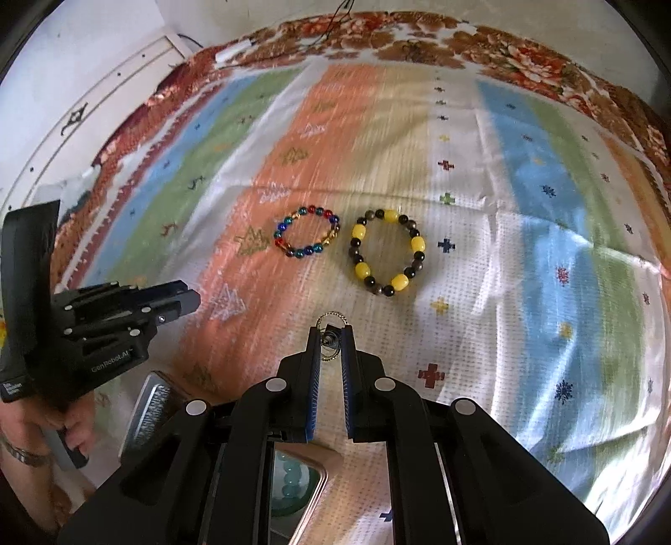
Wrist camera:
which is deeper the surface at 353,324 or the surface at 373,398 the surface at 353,324
Okay, the surface at 492,212 versus the open jewelry box at 294,478: which one's closer to the camera? the open jewelry box at 294,478
Which is nearer to us in this shot, the surface at 539,188 or the surface at 374,465? the surface at 374,465
Is the surface at 165,118 at a shallower depth than the surface at 355,92? nope
Q: distance between the open jewelry box at 294,478 and the surface at 165,118? I need it in cm. approximately 80.4 cm
